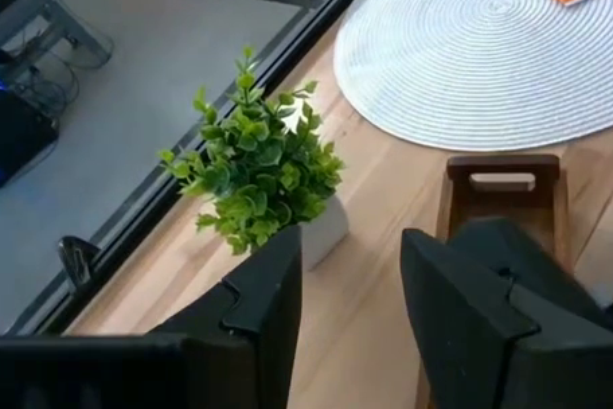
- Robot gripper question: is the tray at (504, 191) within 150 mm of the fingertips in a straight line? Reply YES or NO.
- NO.
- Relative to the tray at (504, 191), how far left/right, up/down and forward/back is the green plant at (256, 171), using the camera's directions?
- Left by 178 mm, up by 15 mm and back by 28 mm.
